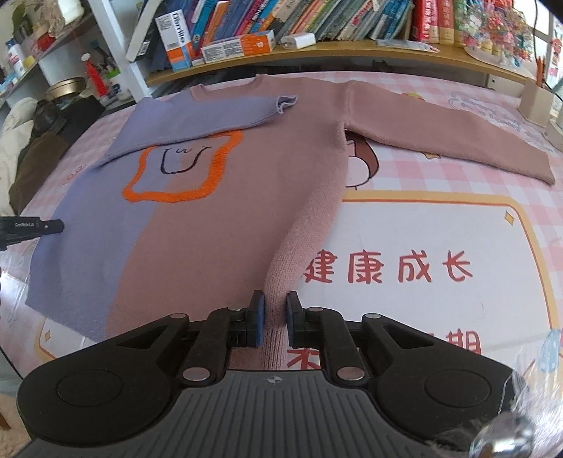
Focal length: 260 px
[request] what's the gap in depth from the surface at x=215, y=131 to the surface at x=183, y=17
I need it in cm. Answer in a sentence.
[reply] Compared with the surface at x=215, y=131, the surface at x=183, y=17 is farther from the lens by 9.0 centimetres.
[request] Please tell me the depth of the surface at x=324, y=130 as seen from the camera. I need it in cm. Answer in a sentence.
[reply] From the look of it, the surface at x=324, y=130 is 27.0 centimetres from the camera.
[request] How far does the camera sit from the surface at x=413, y=219 (cm)? Answer in a sentence.
[reply] Seen from the camera, the surface at x=413, y=219 lies at a depth of 19.3 centimetres.
[request] Which is the more faraway one, the surface at x=236, y=184 or the surface at x=367, y=97? Answer in a sentence.
[reply] Comparing the surface at x=367, y=97 and the surface at x=236, y=184, the more distant object is the surface at x=367, y=97.
